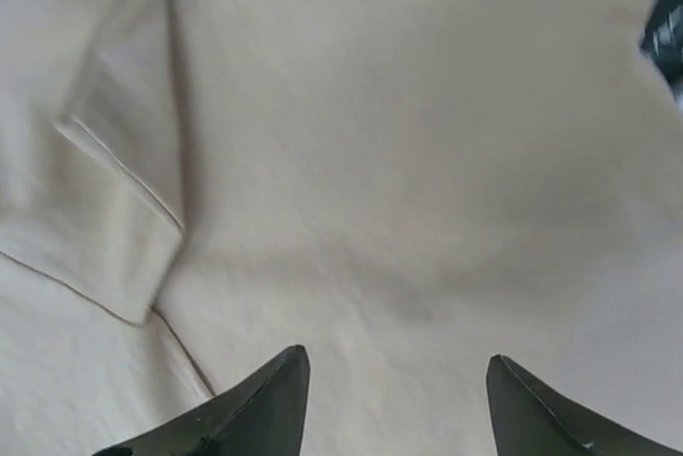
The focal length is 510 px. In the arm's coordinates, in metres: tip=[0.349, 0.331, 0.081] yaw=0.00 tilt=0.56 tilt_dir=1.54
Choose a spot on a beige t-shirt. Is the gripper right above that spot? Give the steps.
Beige t-shirt: at (415, 181)
Going straight down, the gripper lands at: (392, 298)
Offset right in the picture ≈ 0.009 m
Offset up in the picture ≈ 0.048 m
Picture right, in the arm's axes = (cos(yaw), sin(yaw)) = (cos(0.00), sin(0.00)) = (1.000, 0.000)
Picture up, in the arm's axes = (-sin(yaw), cos(yaw)) = (0.000, 1.000)
Move = offset right × picture right + offset up × picture up = 0.009 × (1.000, 0.000) + 0.048 × (0.000, 1.000) = (0.009, 0.048) m
Target = tip + move = (0.349, 0.331) + (0.009, 0.048) = (0.358, 0.379) m
Distance to move = √(0.009² + 0.048²) = 0.049 m
Lined up (within 0.02 m)? 0.049 ≥ 0.02, so no
